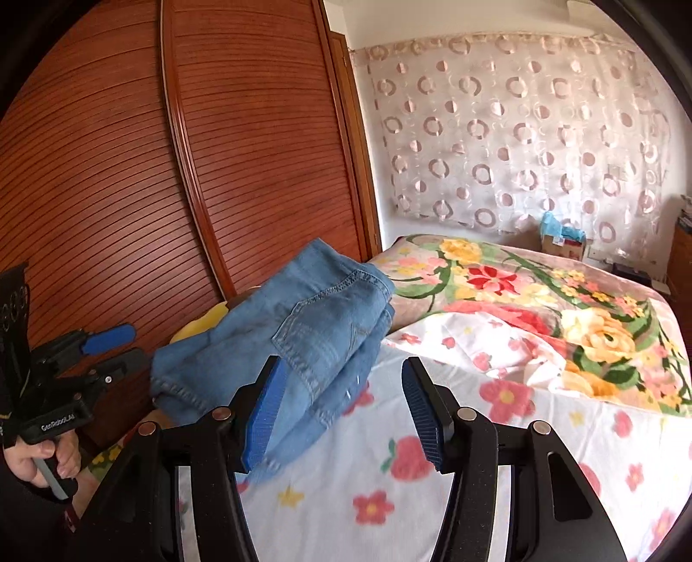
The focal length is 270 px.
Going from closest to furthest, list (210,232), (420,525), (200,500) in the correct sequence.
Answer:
(200,500) < (420,525) < (210,232)

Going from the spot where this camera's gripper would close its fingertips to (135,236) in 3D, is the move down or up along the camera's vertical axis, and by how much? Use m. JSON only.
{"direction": "up", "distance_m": 0.183}

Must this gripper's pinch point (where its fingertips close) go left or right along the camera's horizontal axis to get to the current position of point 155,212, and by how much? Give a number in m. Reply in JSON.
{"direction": "left", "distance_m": 0.430}

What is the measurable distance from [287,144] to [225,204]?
0.972 ft

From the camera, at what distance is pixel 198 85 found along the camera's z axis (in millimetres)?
469

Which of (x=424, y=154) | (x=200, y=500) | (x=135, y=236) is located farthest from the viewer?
(x=424, y=154)

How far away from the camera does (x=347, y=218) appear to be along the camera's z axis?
3.451 ft

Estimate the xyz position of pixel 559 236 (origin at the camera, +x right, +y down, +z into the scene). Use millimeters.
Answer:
(1273, -384, 1207)

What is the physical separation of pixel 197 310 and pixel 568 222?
1932mm

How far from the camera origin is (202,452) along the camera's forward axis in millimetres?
62

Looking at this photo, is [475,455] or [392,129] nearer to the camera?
[475,455]

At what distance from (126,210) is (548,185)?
6.348 feet

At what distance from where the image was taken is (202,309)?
658 mm

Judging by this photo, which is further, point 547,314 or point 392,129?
point 392,129

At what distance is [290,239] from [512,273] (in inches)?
31.95

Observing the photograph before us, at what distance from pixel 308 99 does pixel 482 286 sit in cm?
88.1

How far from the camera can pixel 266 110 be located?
2.150 ft

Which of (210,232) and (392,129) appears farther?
(392,129)

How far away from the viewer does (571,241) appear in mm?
1141

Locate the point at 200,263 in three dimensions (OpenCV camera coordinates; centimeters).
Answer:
(-35.7, -9.7, 63.0)

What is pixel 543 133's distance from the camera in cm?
104.4

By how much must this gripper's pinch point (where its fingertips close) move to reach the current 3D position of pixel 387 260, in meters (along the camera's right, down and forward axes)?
(0.184, -0.201, 0.958)

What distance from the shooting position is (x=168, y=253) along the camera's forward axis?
1.820 feet

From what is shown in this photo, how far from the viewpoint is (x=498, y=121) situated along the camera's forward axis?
1171 mm

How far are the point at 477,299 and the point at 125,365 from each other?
0.866m

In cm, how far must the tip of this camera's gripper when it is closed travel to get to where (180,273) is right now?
61.7

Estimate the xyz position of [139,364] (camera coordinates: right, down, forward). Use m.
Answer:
(-0.150, 0.047, 0.161)
